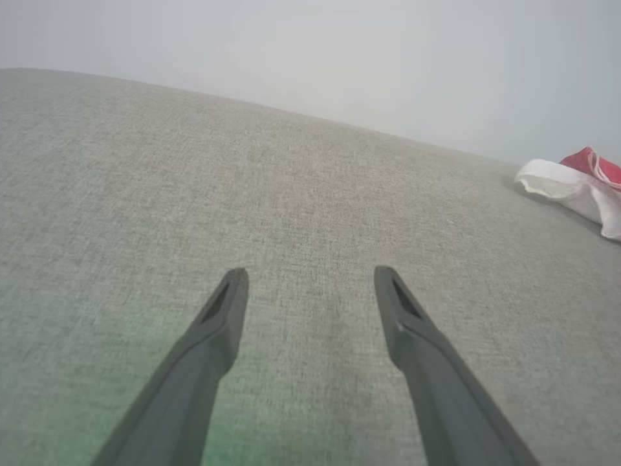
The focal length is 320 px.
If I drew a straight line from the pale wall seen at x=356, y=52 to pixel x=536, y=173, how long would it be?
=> 31.5 cm
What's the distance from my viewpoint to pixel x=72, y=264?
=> 13.6 cm
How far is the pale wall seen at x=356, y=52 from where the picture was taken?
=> 46.2 cm
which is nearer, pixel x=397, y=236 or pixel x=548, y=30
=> pixel x=397, y=236
